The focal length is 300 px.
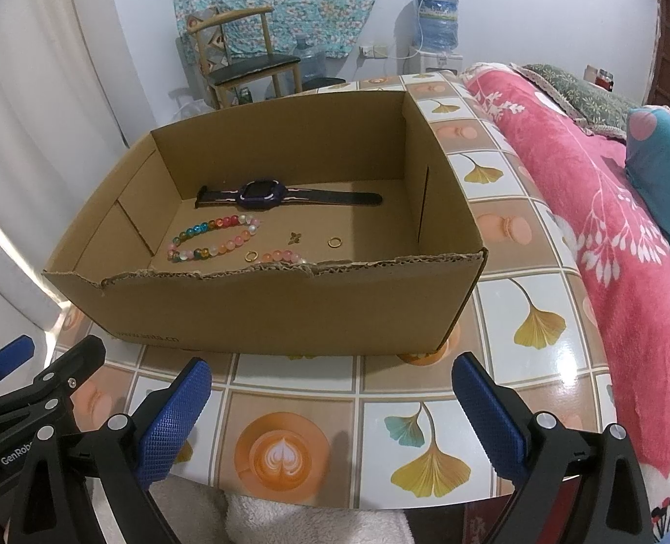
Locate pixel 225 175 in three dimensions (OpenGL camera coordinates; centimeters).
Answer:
(-13.3, 11.8, -33.3)

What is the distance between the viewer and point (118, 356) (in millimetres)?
226

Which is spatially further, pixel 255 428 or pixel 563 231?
pixel 563 231

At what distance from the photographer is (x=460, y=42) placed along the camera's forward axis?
1360 mm

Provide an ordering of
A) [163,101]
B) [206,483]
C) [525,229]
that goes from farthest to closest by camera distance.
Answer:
[163,101] → [525,229] → [206,483]

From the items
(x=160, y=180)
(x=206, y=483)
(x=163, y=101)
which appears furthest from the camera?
(x=163, y=101)

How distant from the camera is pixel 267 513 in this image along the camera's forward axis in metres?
0.150

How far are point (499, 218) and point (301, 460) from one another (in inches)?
11.45

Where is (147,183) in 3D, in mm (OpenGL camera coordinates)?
(-210, 101, -279)

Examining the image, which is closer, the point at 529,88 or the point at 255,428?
the point at 255,428

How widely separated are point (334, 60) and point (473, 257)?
6.557 ft

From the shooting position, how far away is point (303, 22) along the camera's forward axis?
4.514 ft

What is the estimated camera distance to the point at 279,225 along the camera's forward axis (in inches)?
11.93

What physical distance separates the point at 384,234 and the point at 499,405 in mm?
225

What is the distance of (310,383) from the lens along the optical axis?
0.207 meters

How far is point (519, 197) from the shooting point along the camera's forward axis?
11.45 inches

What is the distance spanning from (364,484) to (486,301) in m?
0.174

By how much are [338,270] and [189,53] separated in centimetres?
215.9

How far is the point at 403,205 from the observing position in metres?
0.306

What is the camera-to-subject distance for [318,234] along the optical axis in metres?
0.290

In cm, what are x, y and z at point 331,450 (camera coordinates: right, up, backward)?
(-0.2, -12.0, -17.7)

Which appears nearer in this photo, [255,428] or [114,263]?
[255,428]

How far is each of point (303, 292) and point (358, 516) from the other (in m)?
0.153
